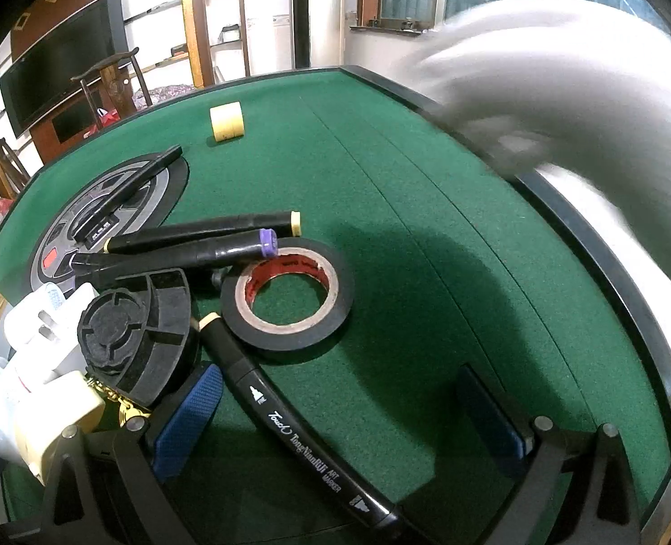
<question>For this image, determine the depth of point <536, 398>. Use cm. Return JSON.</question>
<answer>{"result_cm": 9.8}</answer>
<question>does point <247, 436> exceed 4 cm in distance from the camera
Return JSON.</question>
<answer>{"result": true}</answer>
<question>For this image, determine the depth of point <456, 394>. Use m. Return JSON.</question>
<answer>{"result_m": 0.103}</answer>
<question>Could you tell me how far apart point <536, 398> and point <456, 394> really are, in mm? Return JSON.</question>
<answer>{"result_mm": 46}</answer>
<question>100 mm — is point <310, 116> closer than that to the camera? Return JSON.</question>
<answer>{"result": false}</answer>
